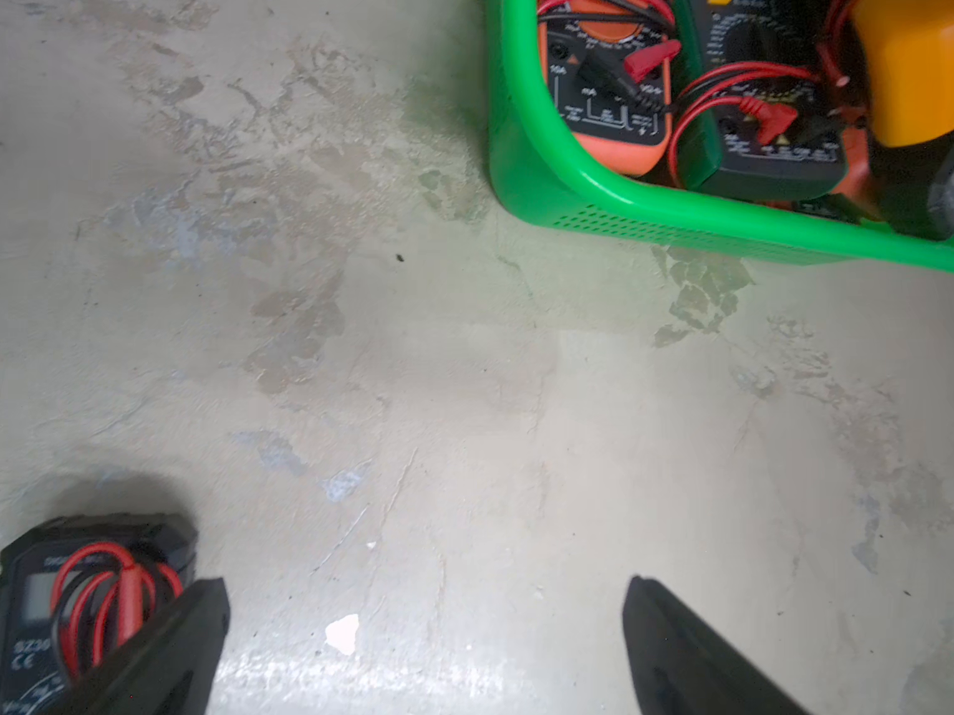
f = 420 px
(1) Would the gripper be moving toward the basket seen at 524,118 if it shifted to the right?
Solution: Yep
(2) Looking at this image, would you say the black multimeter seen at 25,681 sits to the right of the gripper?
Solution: Nope
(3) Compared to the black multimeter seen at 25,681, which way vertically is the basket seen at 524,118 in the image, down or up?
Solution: Up
